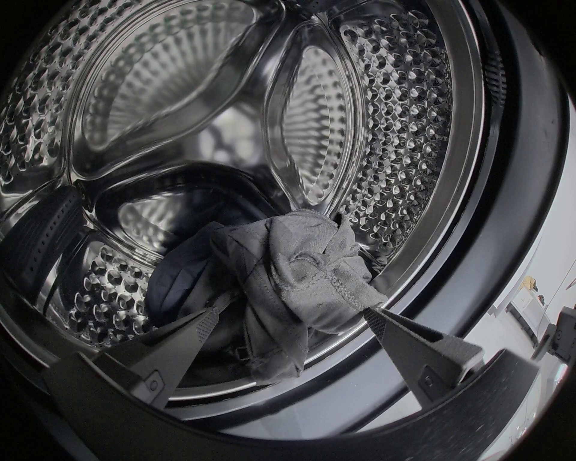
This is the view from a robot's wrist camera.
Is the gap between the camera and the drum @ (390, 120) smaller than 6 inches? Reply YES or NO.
NO
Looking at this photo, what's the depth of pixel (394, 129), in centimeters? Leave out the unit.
21.1
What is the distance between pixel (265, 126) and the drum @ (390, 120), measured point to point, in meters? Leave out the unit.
0.221
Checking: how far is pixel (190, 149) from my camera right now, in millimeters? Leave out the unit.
162
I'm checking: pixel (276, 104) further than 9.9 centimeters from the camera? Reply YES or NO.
YES
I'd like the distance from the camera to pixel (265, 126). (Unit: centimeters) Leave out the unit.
18.4
